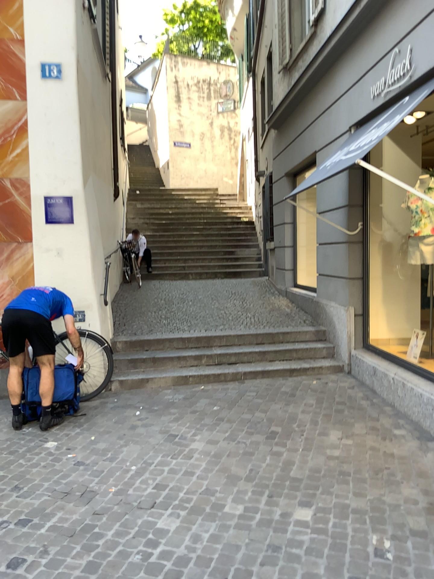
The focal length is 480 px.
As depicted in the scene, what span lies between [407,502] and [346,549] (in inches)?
24.2

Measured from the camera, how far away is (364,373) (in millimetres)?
4871

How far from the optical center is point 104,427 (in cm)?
408

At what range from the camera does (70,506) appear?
2893mm

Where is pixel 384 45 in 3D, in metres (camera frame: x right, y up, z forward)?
(1.49, 2.18, 4.32)

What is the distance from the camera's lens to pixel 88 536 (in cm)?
261

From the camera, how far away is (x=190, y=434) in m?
3.89

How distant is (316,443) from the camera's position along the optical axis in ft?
12.0

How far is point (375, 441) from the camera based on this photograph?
144 inches

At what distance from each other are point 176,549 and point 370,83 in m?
4.22

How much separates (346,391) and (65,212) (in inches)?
132

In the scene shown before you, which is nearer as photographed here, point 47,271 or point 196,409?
point 196,409

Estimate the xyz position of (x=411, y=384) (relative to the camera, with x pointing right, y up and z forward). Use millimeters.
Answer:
(1646, -822, 4098)

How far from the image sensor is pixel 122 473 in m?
3.30

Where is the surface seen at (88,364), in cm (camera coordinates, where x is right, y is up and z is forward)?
(-131, -77, 487)

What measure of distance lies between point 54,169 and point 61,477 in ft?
9.87

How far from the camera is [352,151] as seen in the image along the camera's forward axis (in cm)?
347

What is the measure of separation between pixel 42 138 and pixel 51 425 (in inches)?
110

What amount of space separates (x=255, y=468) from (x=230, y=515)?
22.7 inches
